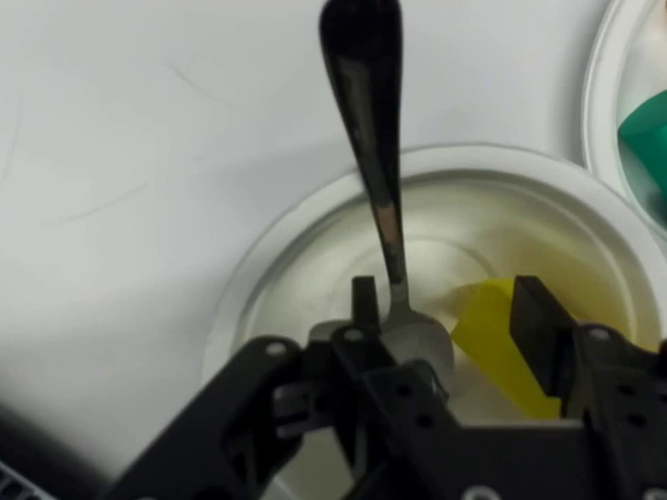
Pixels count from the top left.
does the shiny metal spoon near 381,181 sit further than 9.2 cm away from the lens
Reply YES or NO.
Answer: YES
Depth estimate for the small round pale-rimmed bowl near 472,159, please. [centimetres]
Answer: Somewhere near 14.7 cm.
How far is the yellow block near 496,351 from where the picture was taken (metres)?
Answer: Estimated at 0.172 m.
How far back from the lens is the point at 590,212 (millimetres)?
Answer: The depth is 150 mm.
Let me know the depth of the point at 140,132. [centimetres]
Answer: It's about 18.7 cm away.
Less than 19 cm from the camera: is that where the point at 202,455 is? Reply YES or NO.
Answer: YES
